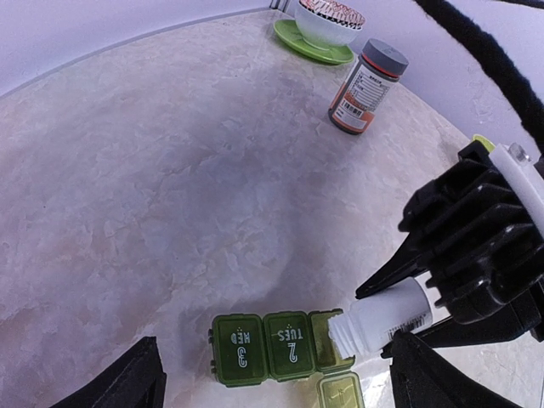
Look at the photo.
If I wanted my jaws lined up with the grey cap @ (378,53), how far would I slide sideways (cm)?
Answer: I'd say 10.8 centimetres to the right.
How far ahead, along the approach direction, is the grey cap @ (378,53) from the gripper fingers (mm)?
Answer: I'd say 246 millimetres.
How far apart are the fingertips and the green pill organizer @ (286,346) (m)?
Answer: It measures 0.072 metres.
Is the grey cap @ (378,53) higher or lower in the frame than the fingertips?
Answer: In the frame, the grey cap @ (378,53) appears higher than the fingertips.
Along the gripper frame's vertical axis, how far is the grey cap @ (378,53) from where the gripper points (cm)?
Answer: It's 10.8 centimetres up.
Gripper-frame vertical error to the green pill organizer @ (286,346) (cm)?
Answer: Shift 5.6 centimetres down.
